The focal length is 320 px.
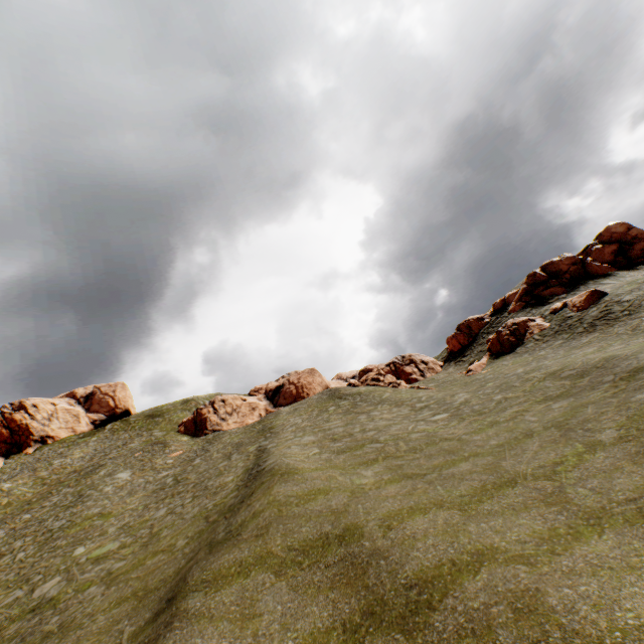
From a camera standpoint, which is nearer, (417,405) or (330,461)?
(330,461)

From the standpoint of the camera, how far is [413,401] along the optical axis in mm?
29125

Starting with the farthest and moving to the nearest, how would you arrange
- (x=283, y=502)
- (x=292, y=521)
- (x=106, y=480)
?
(x=106, y=480) → (x=283, y=502) → (x=292, y=521)

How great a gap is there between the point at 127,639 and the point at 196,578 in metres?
2.37

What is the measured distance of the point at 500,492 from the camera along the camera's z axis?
10.5 meters

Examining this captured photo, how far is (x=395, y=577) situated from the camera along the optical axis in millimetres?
8156

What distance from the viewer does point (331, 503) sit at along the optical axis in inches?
506

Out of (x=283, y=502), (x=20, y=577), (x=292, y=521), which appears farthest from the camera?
(x=20, y=577)

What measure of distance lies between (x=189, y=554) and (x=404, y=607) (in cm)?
1124

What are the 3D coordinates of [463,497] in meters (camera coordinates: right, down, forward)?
(4.78, 5.93, 10.88)

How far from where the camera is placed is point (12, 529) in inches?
1077

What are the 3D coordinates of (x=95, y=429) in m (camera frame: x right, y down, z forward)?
(-44.81, 21.16, 63.59)

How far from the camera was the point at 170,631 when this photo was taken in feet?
28.5

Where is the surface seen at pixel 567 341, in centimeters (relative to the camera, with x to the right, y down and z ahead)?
(2119, 170, 2784)

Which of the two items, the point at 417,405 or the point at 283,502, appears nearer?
the point at 283,502

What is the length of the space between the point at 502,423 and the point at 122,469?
3874 cm

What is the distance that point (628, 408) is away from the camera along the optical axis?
12.4 metres

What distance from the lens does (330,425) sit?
92.0 feet

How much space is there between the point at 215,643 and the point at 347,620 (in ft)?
11.2

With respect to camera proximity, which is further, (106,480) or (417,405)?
(106,480)

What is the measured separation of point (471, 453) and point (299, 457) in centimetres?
1008

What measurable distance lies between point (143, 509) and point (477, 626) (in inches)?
1024

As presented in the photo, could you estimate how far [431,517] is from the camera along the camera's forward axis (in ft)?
33.3
